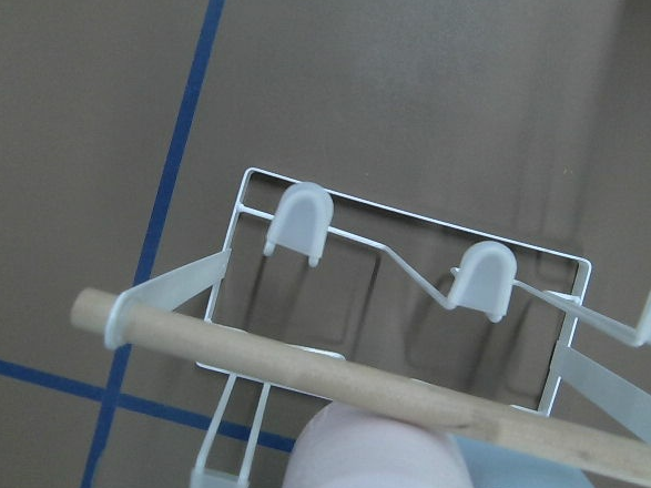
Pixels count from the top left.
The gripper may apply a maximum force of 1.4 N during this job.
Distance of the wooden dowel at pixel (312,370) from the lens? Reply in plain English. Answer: 16.5 centimeters from the camera.
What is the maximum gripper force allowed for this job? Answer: The maximum gripper force is 1.4 N.
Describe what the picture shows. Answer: A white wire rack with a wooden rod across it stands on a grey-brown surface marked with blue lines, with a pale pink rounded object and a light blue object at the bottom edge.
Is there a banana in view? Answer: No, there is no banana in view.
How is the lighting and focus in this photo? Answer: Dim and slightly soft
